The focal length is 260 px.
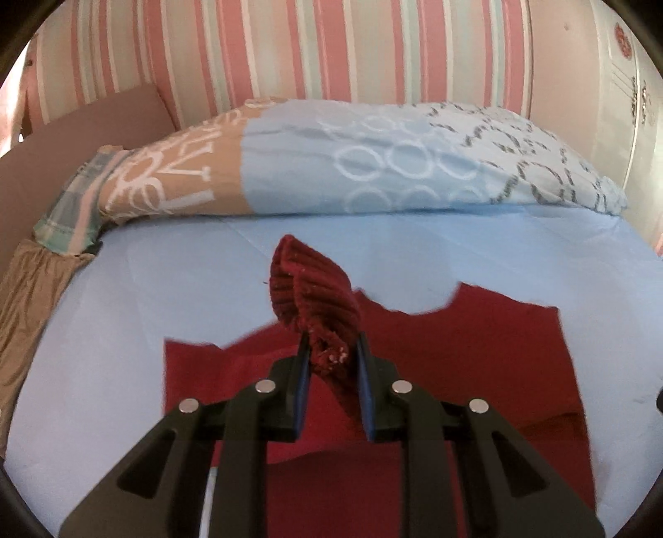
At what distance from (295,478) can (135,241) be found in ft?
2.183

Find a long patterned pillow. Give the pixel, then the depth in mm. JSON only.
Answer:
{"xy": [373, 166], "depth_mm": 448}

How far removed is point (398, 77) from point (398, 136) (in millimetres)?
940

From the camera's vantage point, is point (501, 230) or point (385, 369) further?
point (501, 230)

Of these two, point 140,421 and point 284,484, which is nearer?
point 284,484

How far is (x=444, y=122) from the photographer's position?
1.848ft

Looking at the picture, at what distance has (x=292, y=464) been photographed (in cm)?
19.0

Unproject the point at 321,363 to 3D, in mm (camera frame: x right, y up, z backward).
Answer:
(-5, -40, -106)

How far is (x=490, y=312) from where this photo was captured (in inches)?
11.07

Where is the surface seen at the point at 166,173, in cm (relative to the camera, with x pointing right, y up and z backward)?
(-39.2, 23.3, -47.9)

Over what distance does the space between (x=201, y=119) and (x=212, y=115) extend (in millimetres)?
84

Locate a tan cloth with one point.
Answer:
(29, 290)

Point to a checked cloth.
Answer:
(79,199)

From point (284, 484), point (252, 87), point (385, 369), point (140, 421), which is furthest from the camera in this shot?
point (252, 87)

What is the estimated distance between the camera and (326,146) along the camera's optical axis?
0.460 m

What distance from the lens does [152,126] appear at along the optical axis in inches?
39.38

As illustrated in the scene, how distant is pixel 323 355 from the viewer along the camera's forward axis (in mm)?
108

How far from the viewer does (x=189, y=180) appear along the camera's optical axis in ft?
1.552

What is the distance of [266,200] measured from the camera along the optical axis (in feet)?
1.590

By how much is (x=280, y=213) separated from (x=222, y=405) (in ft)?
1.584

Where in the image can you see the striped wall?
[332,50]
